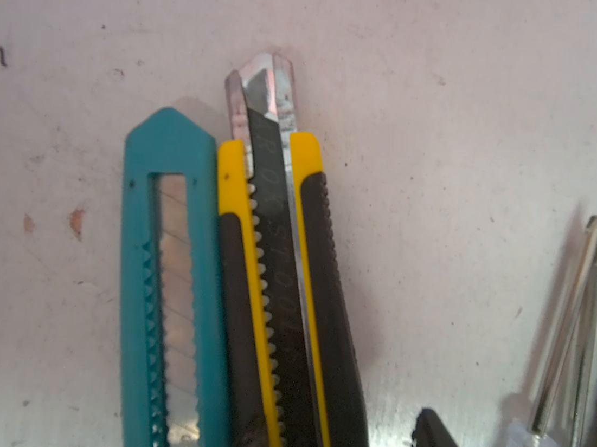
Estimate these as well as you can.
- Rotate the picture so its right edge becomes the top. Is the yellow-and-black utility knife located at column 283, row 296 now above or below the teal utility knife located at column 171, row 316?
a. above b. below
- a. above
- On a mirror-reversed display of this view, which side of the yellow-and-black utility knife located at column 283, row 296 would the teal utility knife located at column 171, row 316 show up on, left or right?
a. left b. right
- b. right
